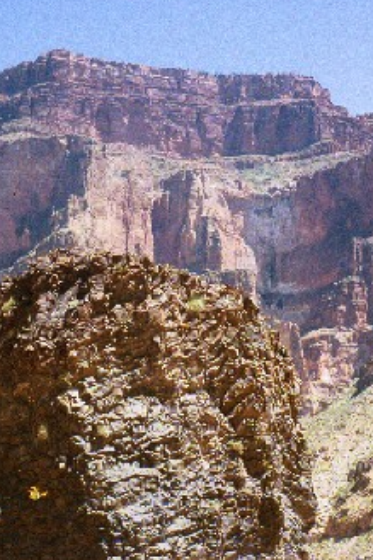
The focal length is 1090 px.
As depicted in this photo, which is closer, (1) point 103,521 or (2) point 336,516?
(1) point 103,521

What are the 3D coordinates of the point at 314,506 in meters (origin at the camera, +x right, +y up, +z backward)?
(2.87, -5.07, -24.11)

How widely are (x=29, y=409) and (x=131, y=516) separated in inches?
110

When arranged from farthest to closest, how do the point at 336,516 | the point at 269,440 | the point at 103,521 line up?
the point at 336,516 → the point at 269,440 → the point at 103,521

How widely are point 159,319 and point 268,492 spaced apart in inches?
159

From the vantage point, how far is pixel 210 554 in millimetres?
19556

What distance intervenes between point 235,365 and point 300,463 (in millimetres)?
3830

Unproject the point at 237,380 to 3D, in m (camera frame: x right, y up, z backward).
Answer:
(1.03, -2.02, -21.76)

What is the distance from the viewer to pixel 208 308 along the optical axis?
22.0m

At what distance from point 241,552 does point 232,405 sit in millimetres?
2972

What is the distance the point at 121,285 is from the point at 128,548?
16.6 feet

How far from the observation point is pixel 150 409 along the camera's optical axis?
20.0 m

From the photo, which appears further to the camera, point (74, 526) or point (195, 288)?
point (195, 288)

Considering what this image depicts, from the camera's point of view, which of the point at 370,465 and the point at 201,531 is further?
the point at 370,465

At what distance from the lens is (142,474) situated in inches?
762

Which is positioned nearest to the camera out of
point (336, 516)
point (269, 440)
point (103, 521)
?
point (103, 521)

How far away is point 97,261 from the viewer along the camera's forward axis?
21075 mm

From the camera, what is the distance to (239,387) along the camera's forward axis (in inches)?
851

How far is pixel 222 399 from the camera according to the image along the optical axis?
848 inches

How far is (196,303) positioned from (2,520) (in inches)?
230

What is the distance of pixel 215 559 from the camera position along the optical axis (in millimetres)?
19703

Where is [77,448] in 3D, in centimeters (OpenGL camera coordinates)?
(-192, -297, -1899)

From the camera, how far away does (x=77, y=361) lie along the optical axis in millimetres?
19754
